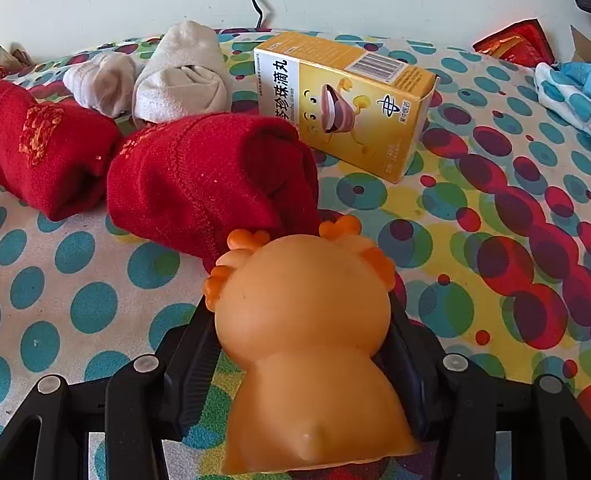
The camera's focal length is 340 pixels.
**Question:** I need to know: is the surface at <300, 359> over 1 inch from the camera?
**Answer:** yep

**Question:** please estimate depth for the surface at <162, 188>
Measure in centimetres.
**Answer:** 10.6 centimetres

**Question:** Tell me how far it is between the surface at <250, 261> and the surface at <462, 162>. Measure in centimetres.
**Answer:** 13.8 centimetres

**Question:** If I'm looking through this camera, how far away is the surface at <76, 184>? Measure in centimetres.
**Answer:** 13.5 centimetres

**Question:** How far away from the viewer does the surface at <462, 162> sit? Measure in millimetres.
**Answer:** 171 millimetres

